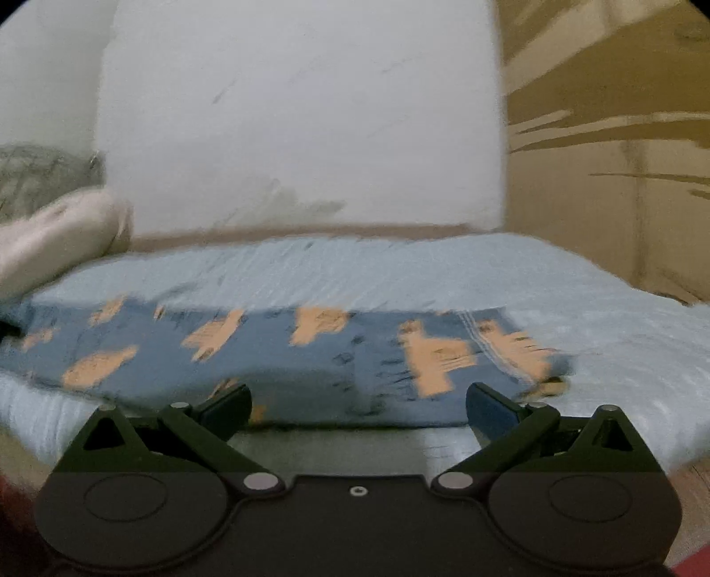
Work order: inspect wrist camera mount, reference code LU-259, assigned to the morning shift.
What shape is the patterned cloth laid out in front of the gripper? It is a long, narrow strip, roughly rectangular.
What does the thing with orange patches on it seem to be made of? Some kind of fabric.
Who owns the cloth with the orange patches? Can't tell from the photo.
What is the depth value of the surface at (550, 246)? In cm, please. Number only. 55.4
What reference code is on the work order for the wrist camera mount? The reference code is LU-259.
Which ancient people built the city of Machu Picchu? The Inca.
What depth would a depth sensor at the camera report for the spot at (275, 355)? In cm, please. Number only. 22.5
